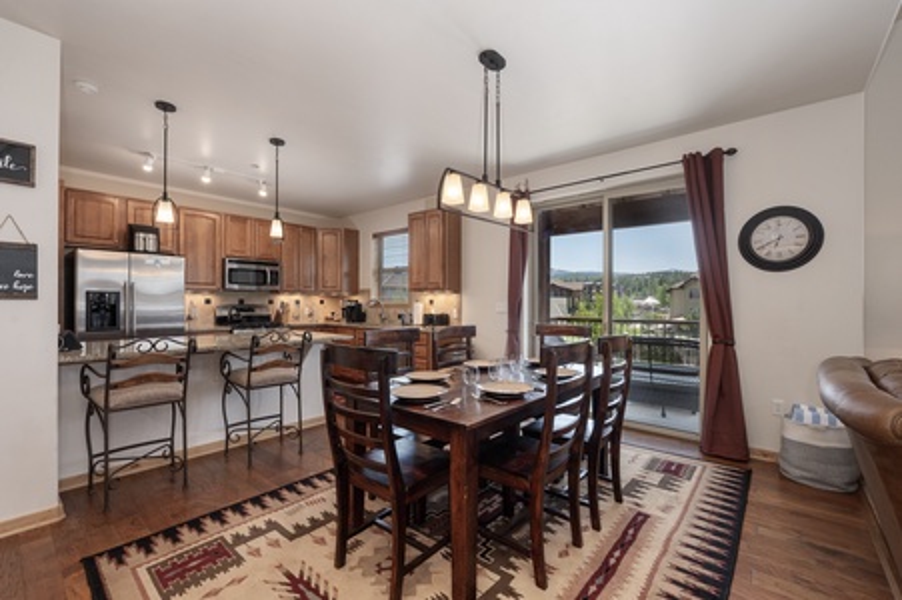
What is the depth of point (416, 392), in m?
1.934
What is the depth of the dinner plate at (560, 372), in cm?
247.8
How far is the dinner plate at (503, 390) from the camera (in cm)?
197.3
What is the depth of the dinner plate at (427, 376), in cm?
232.7
